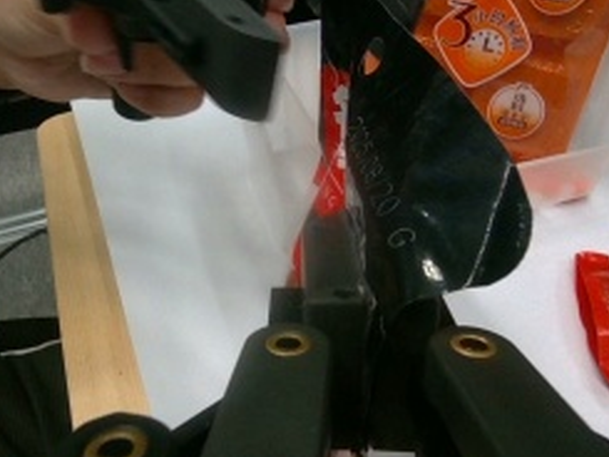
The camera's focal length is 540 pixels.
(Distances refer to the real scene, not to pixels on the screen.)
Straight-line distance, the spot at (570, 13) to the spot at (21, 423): 16 inches.
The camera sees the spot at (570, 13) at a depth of 13 inches.
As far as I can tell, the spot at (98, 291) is 13 inches from the camera.
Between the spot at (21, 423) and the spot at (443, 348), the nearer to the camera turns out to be the spot at (443, 348).
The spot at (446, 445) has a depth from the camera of 3 inches.
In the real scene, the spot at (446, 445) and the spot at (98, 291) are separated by 12 inches, point to point.
